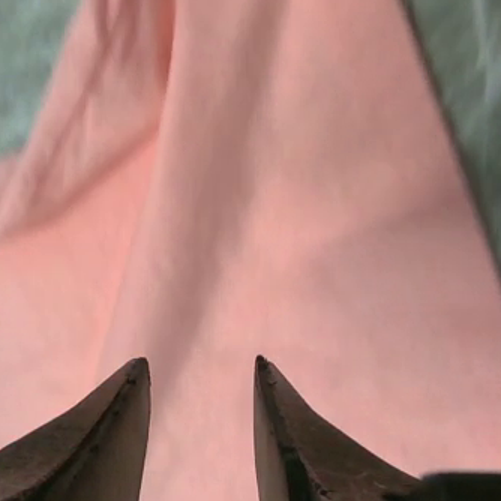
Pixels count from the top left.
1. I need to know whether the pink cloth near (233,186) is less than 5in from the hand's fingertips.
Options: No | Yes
Yes
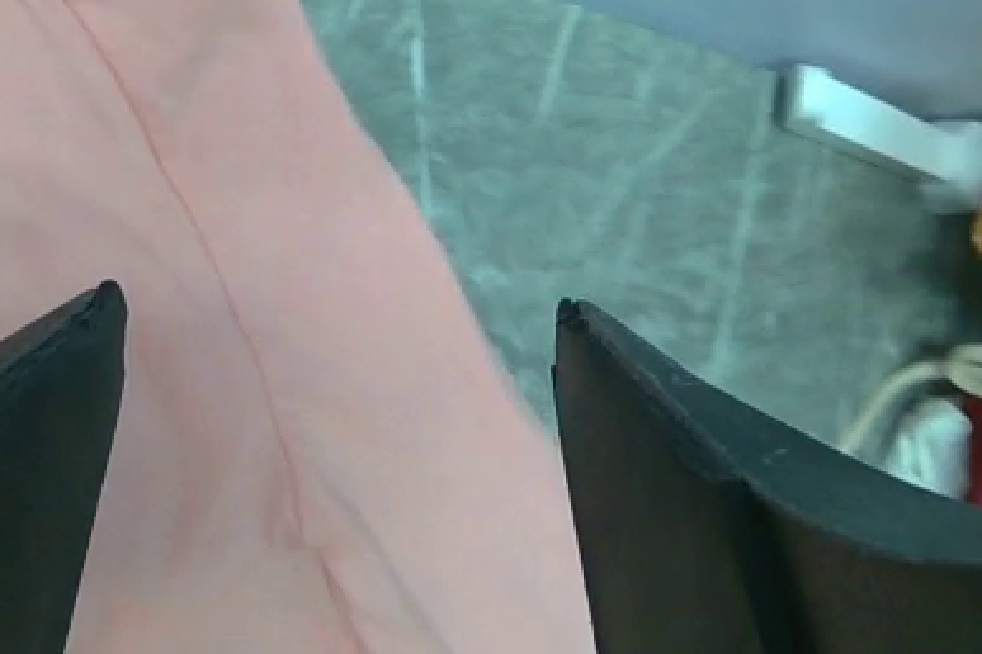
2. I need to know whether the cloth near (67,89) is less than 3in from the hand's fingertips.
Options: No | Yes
No
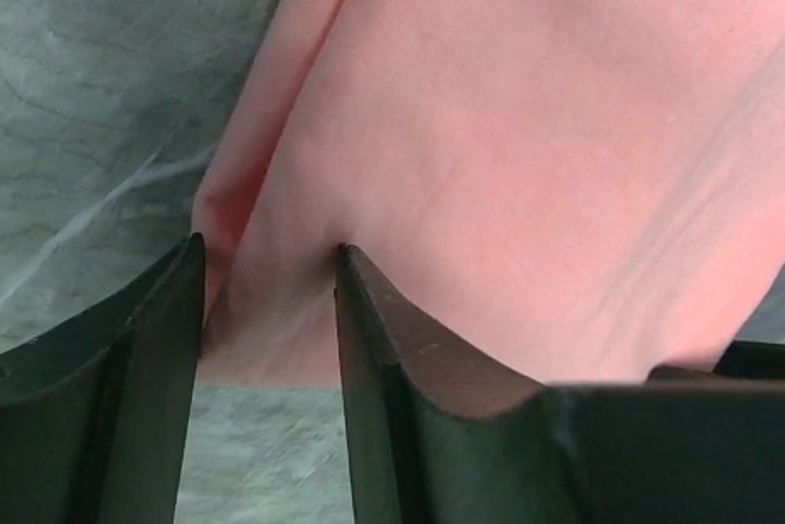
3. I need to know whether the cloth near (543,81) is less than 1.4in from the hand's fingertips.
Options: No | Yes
No
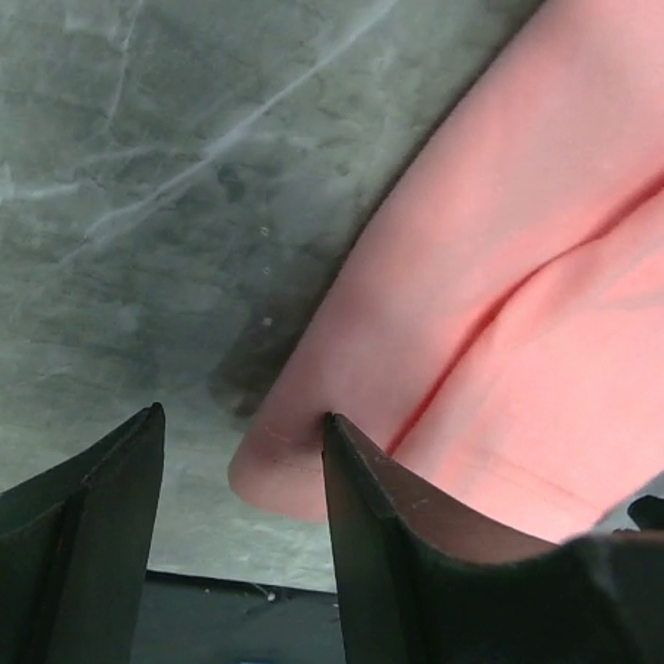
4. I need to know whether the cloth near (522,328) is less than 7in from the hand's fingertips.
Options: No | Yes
Yes
